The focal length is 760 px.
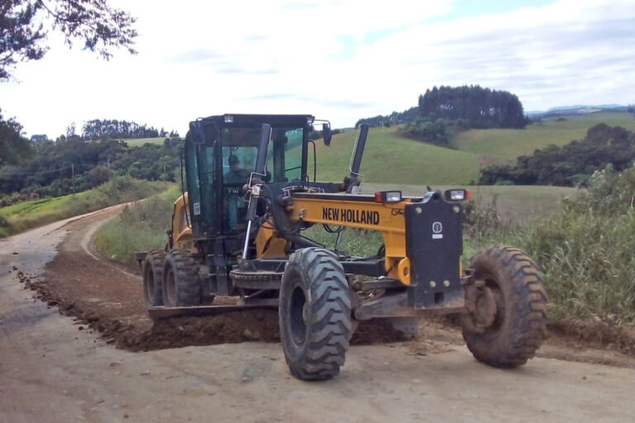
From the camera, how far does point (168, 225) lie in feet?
87.9

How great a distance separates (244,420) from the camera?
17.8 feet

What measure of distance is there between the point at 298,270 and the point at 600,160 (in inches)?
546

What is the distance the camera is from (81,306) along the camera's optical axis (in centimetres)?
1130

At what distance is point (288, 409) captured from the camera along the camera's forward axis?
561 centimetres

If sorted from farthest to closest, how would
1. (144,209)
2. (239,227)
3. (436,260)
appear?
(144,209), (239,227), (436,260)

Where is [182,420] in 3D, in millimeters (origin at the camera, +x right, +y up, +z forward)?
(-966, -1498, 5465)

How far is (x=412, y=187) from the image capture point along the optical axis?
19.1 m

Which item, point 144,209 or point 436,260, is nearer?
point 436,260

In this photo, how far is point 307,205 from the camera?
26.4ft

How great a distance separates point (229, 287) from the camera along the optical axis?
951 cm

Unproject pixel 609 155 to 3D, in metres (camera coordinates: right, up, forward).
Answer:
(6.93, 1.32, 18.14)

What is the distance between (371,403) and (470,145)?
32.5 meters

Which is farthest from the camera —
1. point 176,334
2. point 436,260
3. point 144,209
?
point 144,209

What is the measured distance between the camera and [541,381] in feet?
20.4

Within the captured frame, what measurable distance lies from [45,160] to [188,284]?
45819 millimetres

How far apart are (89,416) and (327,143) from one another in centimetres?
508

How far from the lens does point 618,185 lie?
11.1 m

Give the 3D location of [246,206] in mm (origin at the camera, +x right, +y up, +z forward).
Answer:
(-887, 67, 9594)

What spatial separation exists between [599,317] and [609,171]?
14.7 feet

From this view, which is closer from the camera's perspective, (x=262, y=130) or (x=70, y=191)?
(x=262, y=130)

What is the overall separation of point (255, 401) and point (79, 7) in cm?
1229
